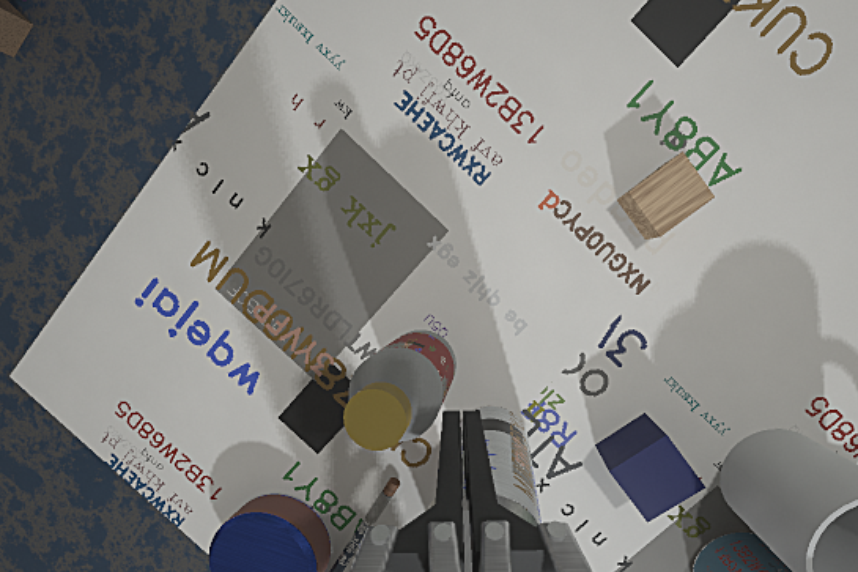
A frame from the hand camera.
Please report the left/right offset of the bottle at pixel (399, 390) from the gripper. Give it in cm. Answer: 2.8 to the left
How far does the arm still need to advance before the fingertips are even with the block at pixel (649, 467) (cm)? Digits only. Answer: 7.8
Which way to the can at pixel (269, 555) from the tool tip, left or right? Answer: left
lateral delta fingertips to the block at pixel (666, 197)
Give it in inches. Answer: 5.1 to the right
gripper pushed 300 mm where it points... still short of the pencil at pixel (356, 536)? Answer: No.
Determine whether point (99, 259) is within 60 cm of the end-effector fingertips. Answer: Yes.
